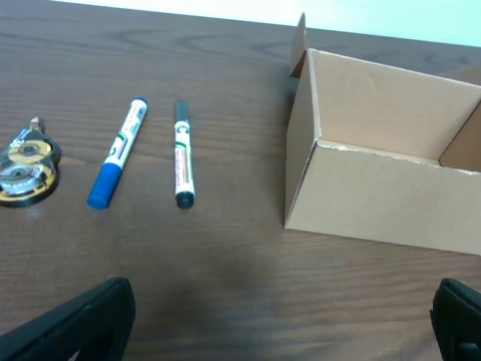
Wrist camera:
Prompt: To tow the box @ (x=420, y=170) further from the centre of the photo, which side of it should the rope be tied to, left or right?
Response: right

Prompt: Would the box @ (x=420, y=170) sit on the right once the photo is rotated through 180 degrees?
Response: no

